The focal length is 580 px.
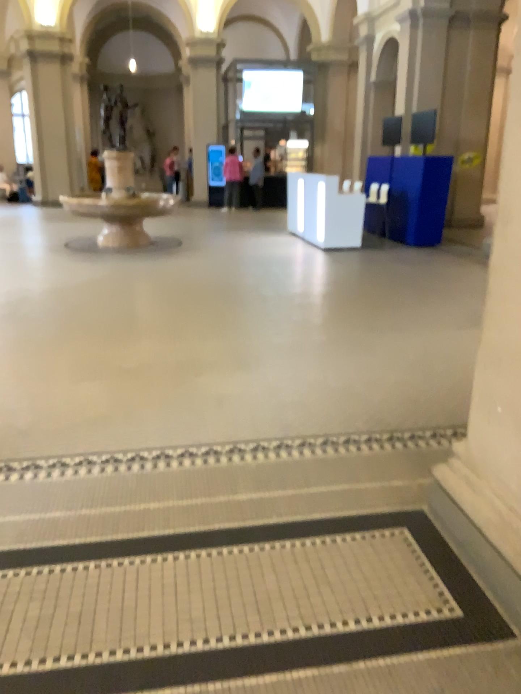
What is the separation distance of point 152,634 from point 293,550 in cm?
62

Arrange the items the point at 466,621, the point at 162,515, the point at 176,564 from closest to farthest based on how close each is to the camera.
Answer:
the point at 466,621, the point at 176,564, the point at 162,515

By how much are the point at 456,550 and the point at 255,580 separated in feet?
2.54

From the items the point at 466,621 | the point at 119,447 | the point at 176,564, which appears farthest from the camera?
the point at 119,447

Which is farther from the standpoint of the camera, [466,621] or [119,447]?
[119,447]

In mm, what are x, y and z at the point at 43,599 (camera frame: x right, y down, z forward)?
(-738, 860, 1976)

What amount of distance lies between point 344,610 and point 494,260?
4.23 ft

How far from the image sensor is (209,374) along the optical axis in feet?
13.3

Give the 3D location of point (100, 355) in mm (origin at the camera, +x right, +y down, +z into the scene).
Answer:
(-1203, 76, 4359)

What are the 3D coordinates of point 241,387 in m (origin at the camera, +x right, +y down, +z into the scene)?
(-0.13, 0.28, 3.81)

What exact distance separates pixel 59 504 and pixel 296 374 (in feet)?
6.39

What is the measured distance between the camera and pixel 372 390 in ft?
12.4

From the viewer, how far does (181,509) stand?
2467mm

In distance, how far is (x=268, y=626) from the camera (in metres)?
1.87

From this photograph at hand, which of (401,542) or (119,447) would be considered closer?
(401,542)

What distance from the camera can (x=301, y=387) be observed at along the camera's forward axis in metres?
3.81

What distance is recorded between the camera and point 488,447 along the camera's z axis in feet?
6.92

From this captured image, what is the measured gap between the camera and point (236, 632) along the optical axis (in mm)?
1844

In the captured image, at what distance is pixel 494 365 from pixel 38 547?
1.82 metres

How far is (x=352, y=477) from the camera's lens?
2.72 metres

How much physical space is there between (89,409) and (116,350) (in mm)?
1076

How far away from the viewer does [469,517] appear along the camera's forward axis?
6.90ft

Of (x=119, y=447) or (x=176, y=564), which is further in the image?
(x=119, y=447)
